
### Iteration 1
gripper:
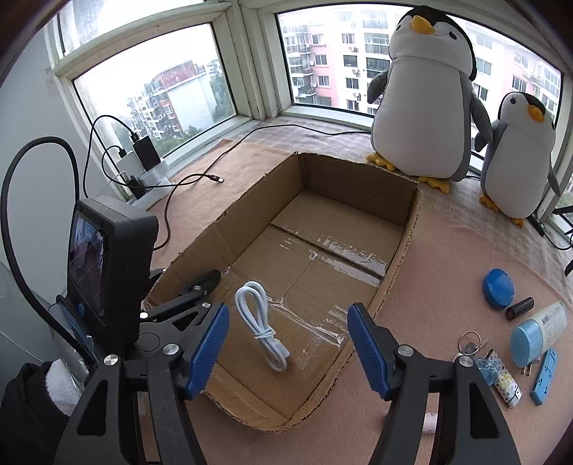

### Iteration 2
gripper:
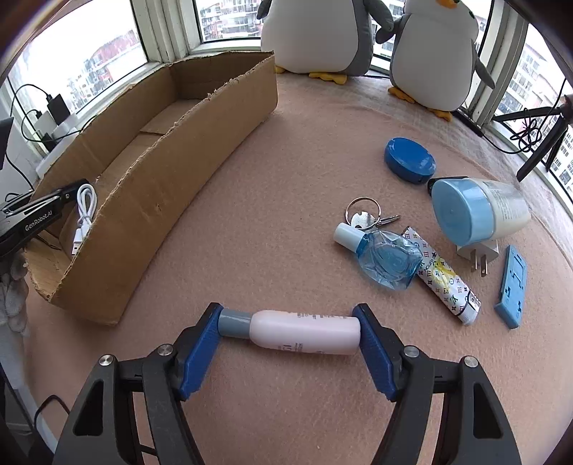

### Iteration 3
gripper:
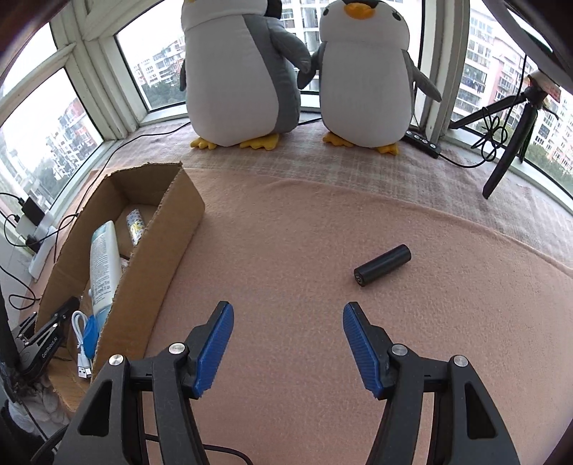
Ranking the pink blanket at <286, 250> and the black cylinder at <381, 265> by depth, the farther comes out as the pink blanket.
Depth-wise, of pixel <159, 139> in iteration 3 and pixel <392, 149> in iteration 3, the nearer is pixel <392, 149> in iteration 3.
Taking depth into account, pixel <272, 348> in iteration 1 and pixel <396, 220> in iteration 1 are 0.20m apart.
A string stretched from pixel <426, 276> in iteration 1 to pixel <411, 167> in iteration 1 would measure 0.19m.
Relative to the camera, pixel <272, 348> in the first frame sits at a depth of 0.17m.
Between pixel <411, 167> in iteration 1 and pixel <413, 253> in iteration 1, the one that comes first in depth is pixel <413, 253> in iteration 1.
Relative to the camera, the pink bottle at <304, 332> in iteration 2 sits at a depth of 0.10m.
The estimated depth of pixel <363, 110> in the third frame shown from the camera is 0.21m.
